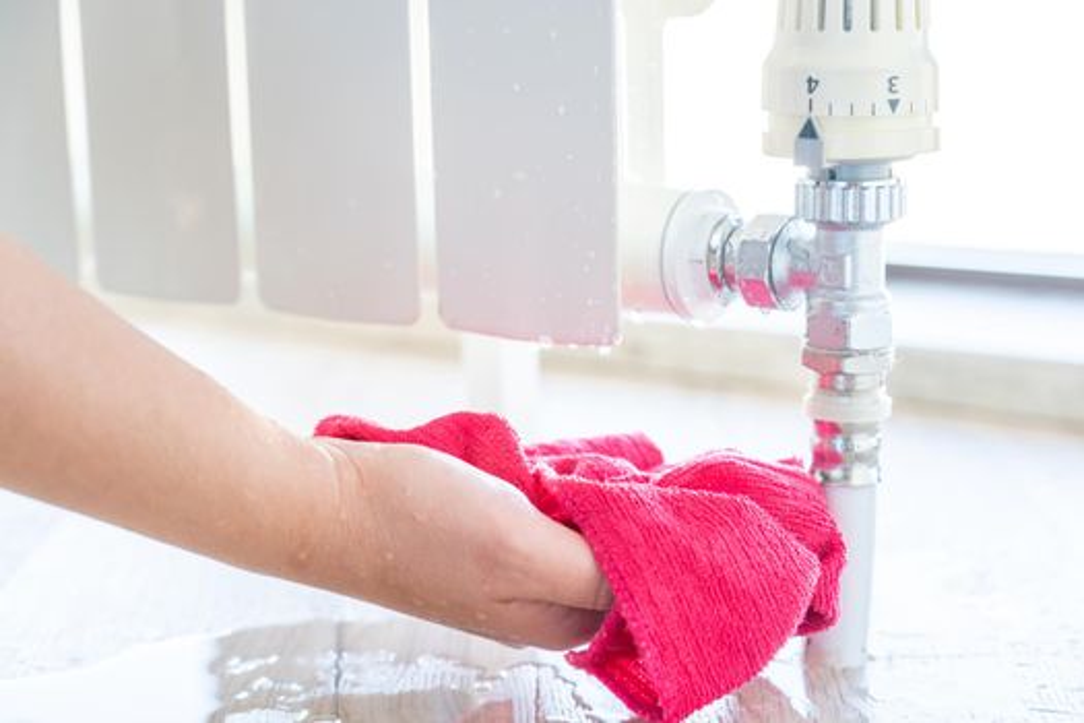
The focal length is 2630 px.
**How long is the chrome compression nut seen at <849, 201>, as best you can tell? Give it in centimetres. Tell me briefly.**
around 3.3cm

**I'm wondering whether the pipe fitting seen at <775, 263> is less wide than 1cm.**
no

**At what distance from the camera does the chrome compression nut seen at <849, 201> appear? Give it in centimetres. Tell me briefly.**
Approximately 80.1cm.

